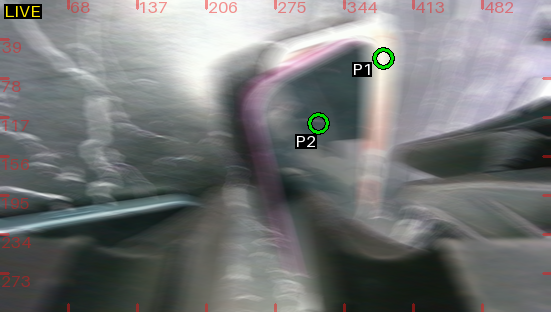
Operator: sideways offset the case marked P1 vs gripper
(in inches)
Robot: Right: 2.8 inches.
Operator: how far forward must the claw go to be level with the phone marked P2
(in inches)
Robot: 0.7 inches.
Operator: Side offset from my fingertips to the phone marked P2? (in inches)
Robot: Right: 1.0 inches.
